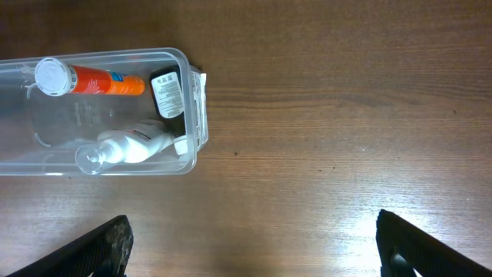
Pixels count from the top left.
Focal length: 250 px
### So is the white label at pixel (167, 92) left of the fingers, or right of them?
It's left for the white label at pixel (167, 92).

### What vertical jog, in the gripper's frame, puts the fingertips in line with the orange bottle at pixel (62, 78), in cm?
Go 2.7 cm up.

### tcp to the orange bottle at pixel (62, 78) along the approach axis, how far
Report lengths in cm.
Estimated 15.3 cm.

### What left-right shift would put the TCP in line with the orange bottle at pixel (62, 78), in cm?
From here, 16.5 cm to the left.

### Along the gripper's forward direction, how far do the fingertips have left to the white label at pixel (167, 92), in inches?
9.3 in more.

